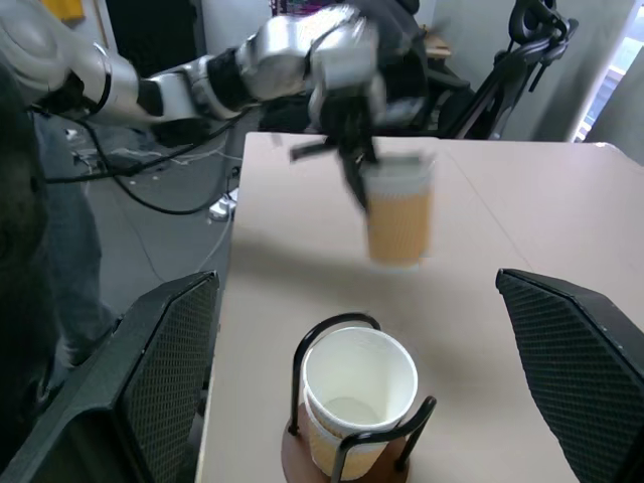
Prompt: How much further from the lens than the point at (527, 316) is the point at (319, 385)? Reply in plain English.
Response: The depth of the point at (319, 385) exceeds that of the point at (527, 316) by 18.7 centimetres.

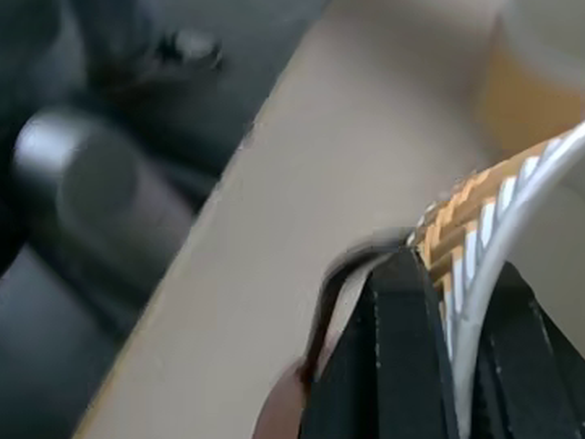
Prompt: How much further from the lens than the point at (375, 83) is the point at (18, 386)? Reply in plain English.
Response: The depth of the point at (18, 386) exceeds that of the point at (375, 83) by 51.6 centimetres.

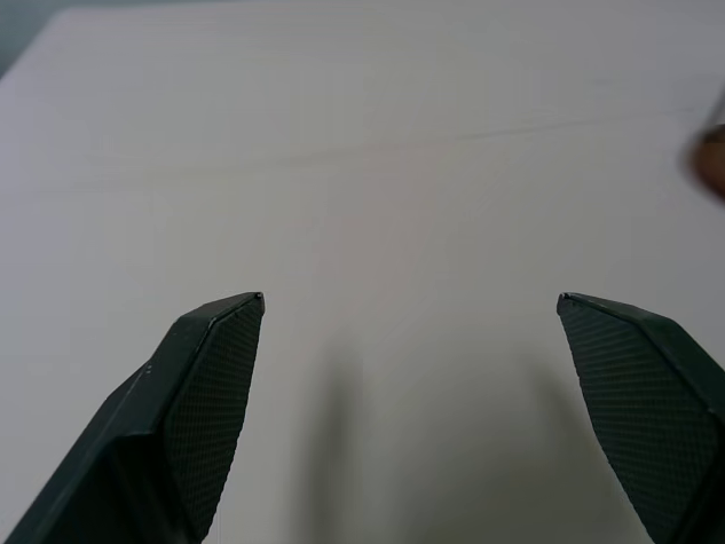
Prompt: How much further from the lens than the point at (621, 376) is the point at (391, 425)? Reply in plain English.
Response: The depth of the point at (391, 425) exceeds that of the point at (621, 376) by 7.2 centimetres.

